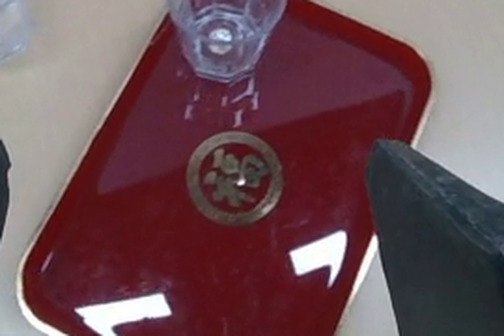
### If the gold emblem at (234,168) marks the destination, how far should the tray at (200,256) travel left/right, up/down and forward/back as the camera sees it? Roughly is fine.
2 centimeters to the right, 5 centimeters up, 2 centimeters forward

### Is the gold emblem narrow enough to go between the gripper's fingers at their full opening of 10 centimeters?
Yes

